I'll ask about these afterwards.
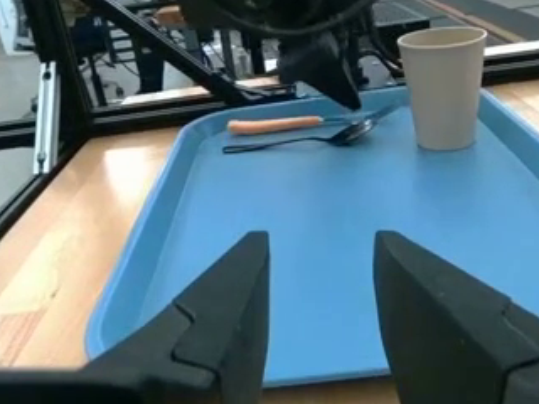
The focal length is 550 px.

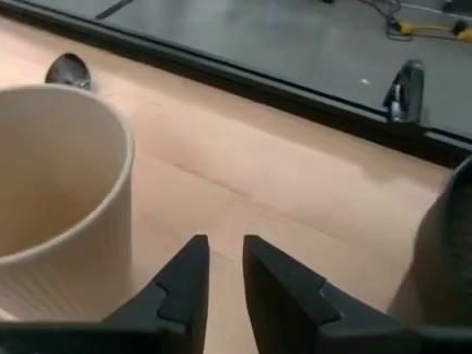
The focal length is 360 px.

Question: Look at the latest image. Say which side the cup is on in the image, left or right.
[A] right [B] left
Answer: B

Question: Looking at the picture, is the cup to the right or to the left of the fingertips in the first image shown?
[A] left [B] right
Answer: B

